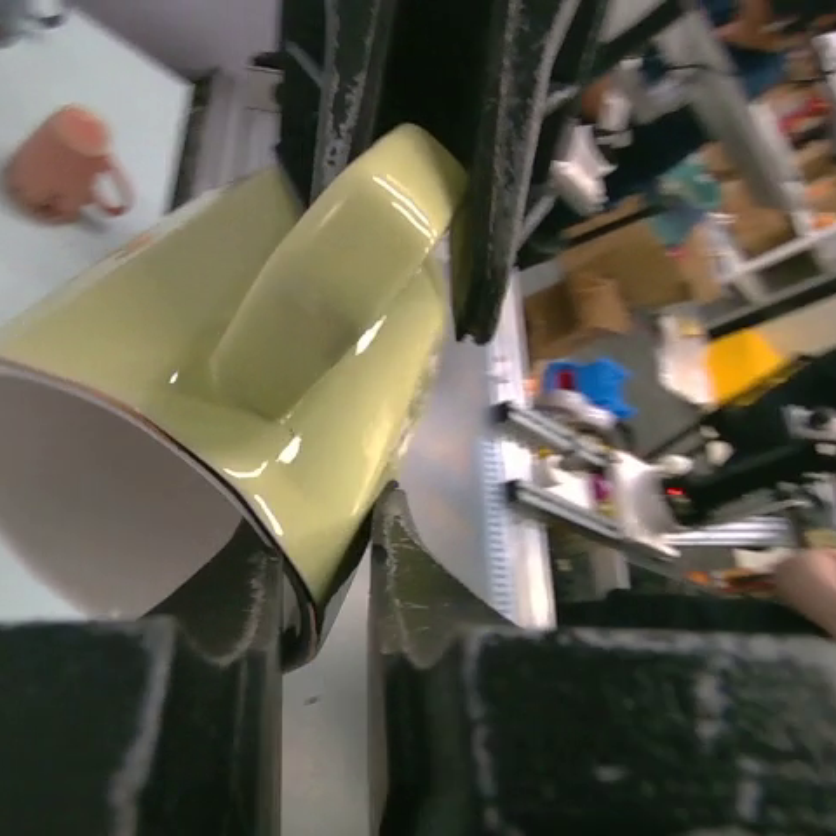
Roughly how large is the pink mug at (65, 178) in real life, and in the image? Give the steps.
Physical size ≈ 8.3 cm
Edges: (43, 123), (80, 215)
Apparent size = √((80 - 43)² + (215 - 123)²) = 99 px
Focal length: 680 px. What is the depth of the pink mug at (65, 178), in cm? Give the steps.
Distance from the camera = focal length · physical size / apparent size = 680 · 8.3 / 99 = 57.0 cm
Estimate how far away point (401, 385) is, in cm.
13.8
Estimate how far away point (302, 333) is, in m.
0.101
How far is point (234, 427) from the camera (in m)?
0.109
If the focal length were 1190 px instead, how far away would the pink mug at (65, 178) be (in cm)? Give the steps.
Distance from the camera = focal length · physical size / apparent size = 1190 · 8.3 / 99 = 99.8 cm
